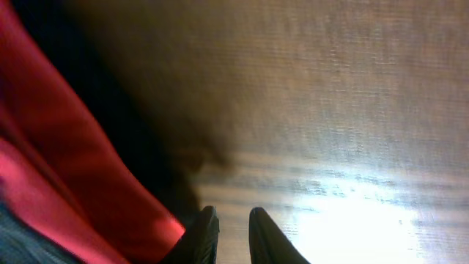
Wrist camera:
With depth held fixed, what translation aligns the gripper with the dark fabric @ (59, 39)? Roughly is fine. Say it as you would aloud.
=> left eight centimetres, up six centimetres
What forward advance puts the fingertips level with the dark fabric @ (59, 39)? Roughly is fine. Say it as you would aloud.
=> four centimetres
